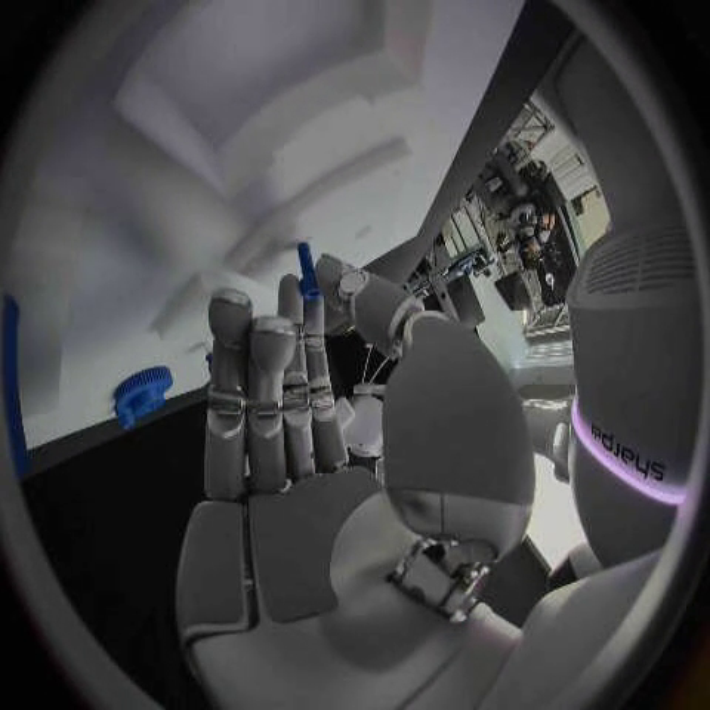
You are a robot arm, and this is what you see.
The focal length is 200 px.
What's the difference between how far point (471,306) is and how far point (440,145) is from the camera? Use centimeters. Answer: 112.5 cm.
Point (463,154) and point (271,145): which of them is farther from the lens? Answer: Point (463,154).
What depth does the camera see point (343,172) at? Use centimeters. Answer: 8.5 cm.
